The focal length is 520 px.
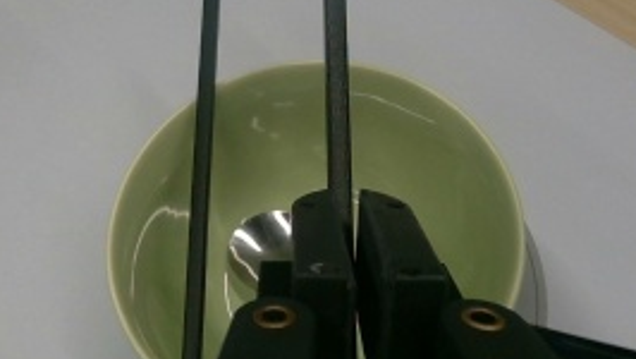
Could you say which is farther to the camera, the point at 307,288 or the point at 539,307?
the point at 539,307

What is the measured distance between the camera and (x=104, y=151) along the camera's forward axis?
25.2 centimetres

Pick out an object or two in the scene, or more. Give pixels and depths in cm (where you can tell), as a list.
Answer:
- black stick [335, 75]
- spoon [264, 240]: 20.5 cm

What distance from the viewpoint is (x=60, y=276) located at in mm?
219

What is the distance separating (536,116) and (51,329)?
0.241 metres

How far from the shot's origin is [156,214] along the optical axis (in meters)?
0.174

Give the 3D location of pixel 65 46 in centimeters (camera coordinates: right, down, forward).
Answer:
(-14.3, -7.5, 29.0)

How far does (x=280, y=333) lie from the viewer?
0.215 ft

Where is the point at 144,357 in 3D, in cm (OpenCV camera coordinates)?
(-4.5, 4.6, 13.2)

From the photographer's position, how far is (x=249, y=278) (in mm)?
197

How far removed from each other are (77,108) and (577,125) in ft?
0.821

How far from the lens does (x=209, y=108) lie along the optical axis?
0.583 ft

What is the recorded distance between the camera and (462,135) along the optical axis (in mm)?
172

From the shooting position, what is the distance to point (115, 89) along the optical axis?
0.896 ft

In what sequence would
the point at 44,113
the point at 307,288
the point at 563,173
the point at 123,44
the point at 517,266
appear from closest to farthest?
1. the point at 307,288
2. the point at 517,266
3. the point at 563,173
4. the point at 44,113
5. the point at 123,44

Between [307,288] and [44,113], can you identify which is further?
[44,113]

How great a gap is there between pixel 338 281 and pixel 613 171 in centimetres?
21.3

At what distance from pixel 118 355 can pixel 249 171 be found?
3.55 inches
